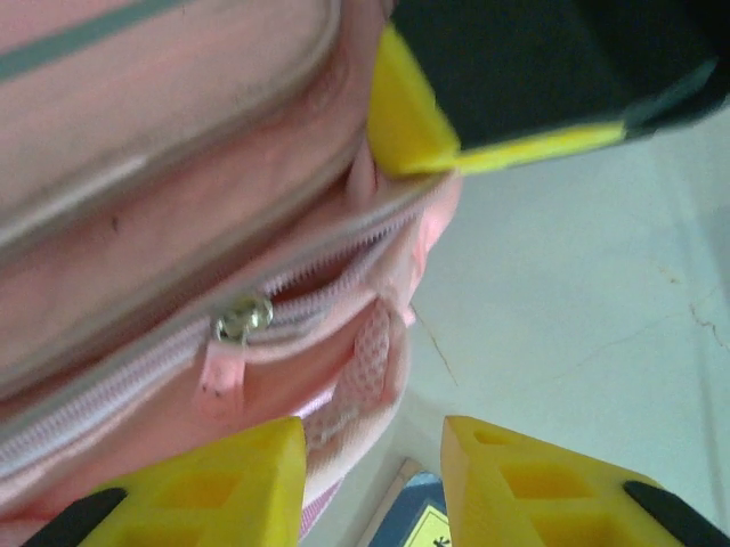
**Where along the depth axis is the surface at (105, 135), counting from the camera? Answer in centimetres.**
15 cm

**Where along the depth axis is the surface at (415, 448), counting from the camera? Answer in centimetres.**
23 cm

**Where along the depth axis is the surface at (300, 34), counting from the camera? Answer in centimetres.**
17 cm

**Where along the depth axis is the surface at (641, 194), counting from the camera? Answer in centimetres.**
30 cm

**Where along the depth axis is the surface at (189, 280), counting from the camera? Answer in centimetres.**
15 cm

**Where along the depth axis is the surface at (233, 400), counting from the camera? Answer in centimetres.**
15 cm

